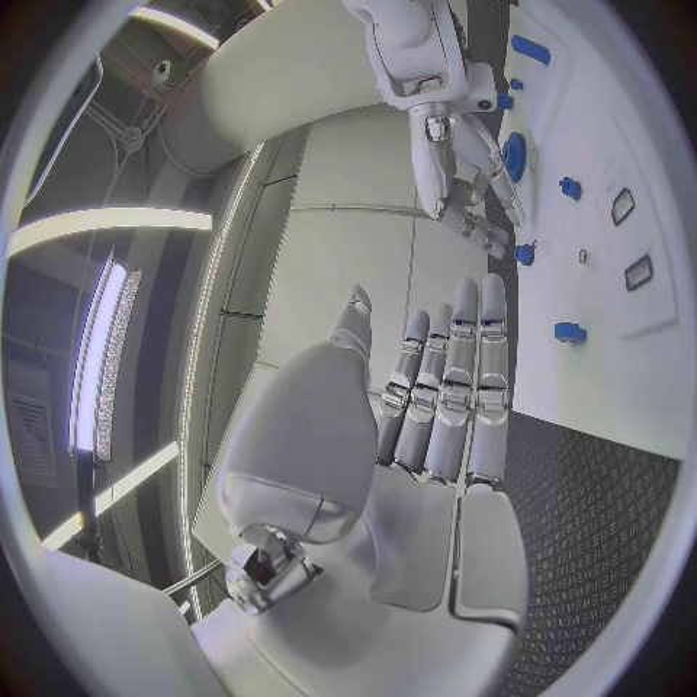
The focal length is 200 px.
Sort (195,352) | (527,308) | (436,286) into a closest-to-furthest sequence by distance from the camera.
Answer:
(527,308) < (436,286) < (195,352)

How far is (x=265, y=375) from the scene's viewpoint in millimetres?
1145

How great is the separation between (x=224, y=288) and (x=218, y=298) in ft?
0.327

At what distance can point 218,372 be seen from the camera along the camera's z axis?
5.654 feet

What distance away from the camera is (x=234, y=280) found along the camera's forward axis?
1718 millimetres

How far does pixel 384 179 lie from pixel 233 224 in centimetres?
148.4

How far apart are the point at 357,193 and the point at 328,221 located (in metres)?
0.223

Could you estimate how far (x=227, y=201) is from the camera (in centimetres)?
149.0

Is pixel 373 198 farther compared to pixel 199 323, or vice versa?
pixel 199 323

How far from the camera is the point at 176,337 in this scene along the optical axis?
5.168ft

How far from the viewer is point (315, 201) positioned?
109.8 centimetres

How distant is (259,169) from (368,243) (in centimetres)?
163.6

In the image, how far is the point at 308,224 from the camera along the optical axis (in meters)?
1.113

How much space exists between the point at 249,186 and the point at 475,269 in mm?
2109

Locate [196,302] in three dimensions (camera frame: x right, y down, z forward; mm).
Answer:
(-1473, -375, 1516)

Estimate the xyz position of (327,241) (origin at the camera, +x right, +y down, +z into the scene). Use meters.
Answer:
(-0.142, -0.516, 1.082)

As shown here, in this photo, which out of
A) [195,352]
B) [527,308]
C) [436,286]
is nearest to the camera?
[527,308]

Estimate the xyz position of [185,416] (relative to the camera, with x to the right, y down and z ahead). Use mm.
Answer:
(-1630, 503, 1490)

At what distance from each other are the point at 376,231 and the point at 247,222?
4.834 ft

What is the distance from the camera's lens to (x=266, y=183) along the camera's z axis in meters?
1.687

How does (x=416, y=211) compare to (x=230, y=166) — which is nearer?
(x=416, y=211)

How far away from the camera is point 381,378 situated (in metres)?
0.996

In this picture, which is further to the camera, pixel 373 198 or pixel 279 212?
pixel 279 212
